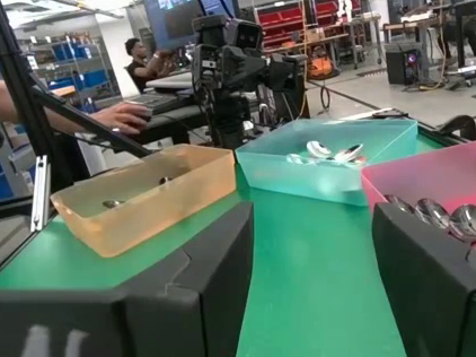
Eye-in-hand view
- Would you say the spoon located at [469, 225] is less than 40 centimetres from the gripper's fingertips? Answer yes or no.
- Yes
